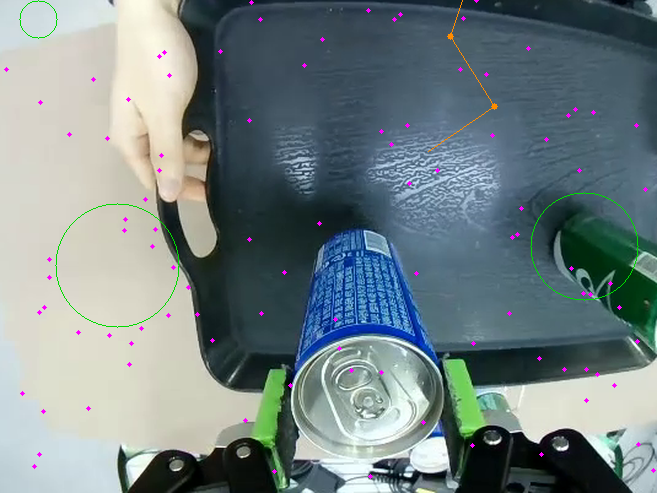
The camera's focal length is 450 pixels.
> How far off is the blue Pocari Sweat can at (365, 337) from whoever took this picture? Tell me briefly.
Depth: 13.9 cm.
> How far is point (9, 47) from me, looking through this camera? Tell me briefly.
Looks like 122.6 cm.
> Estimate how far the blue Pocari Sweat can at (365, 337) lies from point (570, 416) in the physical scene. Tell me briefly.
Roughly 60.7 cm in a straight line.
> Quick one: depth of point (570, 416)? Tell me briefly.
Close to 57.4 cm.
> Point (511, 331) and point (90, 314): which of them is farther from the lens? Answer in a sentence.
Point (90, 314) is deeper.
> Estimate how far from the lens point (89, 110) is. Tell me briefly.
Estimated at 45.6 cm.
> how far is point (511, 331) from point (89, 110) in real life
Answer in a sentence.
My estimate is 50.1 cm.
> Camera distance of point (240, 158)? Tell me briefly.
About 30.1 cm from the camera.
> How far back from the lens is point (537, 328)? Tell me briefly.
Close to 32.8 cm.
